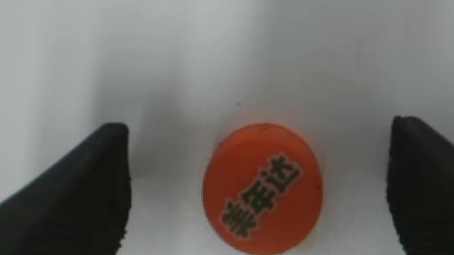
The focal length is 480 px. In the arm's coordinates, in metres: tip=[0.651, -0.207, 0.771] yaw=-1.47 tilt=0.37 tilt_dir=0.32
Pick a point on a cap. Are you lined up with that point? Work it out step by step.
Cap: pixel (262, 188)
Where the gripper would land: (262, 158)
Offset right in the picture: about 0.001 m
Offset up in the picture: about -0.003 m
Picture right, in the arm's axes = (cos(yaw), sin(yaw)) = (cos(-1.47), sin(-1.47)) = (0.101, -0.995)
Picture up, in the arm's axes = (-sin(yaw), cos(yaw)) = (0.995, 0.101)
Move = offset right * picture right + offset up * picture up = 0.001 * (0.101, -0.995) + (-0.003) * (0.995, 0.101) = (-0.003, -0.001) m
New position = tip + move = (0.651, -0.207) + (-0.003, -0.001) = (0.648, -0.208) m
Length of the move = sqrt((-0.003)^2 + (-0.001)^2) = 0.003 m
Lined up (within 0.02 m)? 0.003 < 0.02, so yes
